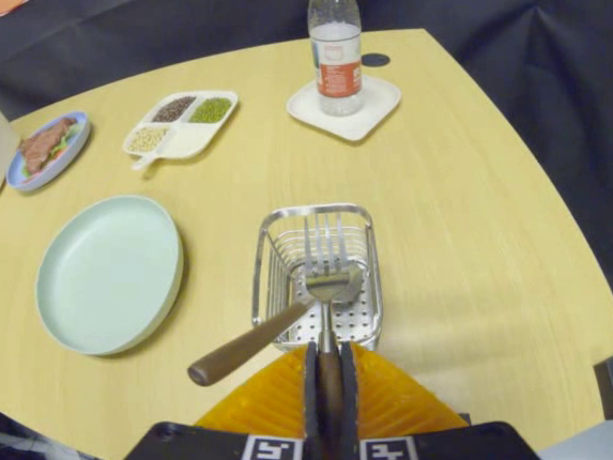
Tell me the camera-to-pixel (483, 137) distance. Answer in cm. 37.6 cm
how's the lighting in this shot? it's bright and fairly even, so most things are easy to see.
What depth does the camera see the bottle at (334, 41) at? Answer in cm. 32.6 cm
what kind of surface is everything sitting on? a light wood-coloured table
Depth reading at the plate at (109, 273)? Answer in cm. 34.2 cm
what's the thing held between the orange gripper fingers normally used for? it's a fork, used for picking up and eating food.
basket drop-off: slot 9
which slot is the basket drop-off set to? slot 9
